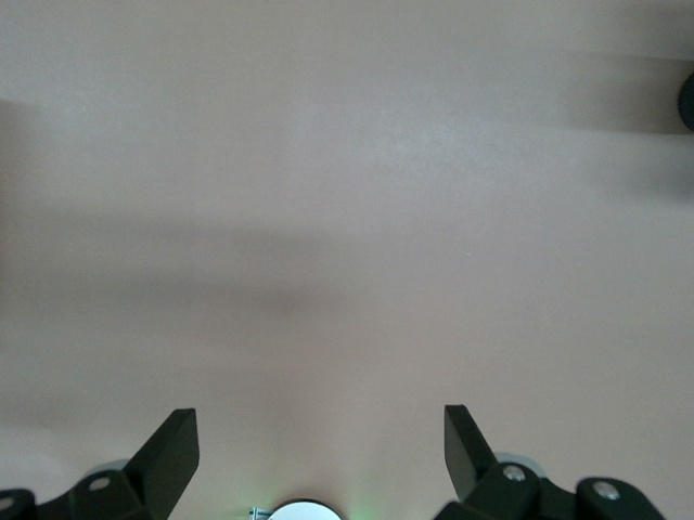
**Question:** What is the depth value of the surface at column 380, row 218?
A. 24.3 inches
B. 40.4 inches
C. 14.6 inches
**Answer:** A

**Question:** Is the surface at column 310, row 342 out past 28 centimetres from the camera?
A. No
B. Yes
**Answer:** B

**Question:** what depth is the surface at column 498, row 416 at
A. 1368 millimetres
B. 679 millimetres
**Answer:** B

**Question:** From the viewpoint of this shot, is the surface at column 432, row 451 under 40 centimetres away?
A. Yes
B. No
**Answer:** B

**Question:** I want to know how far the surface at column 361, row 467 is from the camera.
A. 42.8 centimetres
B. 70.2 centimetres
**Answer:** B

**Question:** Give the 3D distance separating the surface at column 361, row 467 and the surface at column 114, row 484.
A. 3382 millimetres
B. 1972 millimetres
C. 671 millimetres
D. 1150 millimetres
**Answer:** C

